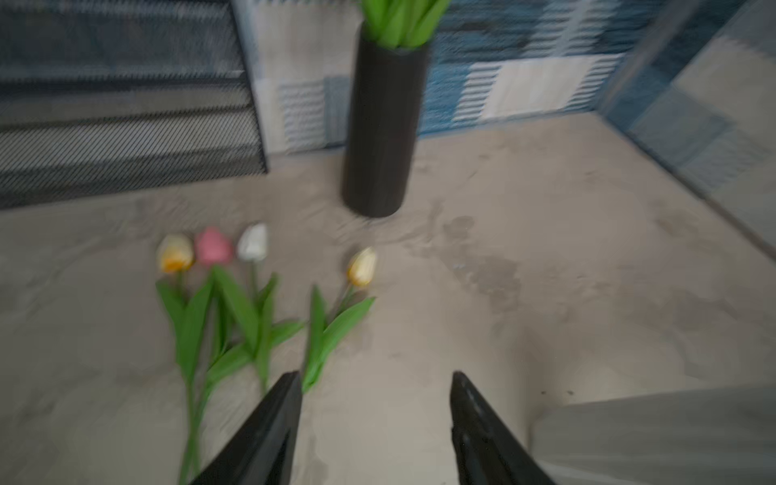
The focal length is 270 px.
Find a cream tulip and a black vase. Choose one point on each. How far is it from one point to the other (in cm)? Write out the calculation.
Cream tulip: pixel (175, 253), depth ≈ 31.0 cm
Black vase: pixel (378, 125), depth ≈ 28.7 cm
Difference in the image plane ≈ 26.3 cm
Depth difference = 31.0 − 28.7 = 2.3 cm
Distance = √(difference in the image plane² + depth difference²) = √(26.3² + 2.3²) = 26.4 cm
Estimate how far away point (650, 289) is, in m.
0.394
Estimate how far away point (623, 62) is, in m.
0.609
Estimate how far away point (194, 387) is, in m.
0.266
